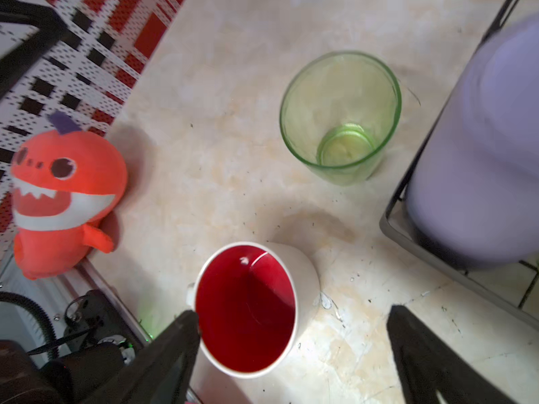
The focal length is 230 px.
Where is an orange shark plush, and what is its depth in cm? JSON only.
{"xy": [68, 167], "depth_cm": 25.1}
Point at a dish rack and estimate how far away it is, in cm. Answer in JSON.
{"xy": [511, 299], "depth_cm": 17.5}
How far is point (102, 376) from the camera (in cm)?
21.5
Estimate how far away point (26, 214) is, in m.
0.252
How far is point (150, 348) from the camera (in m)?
0.075
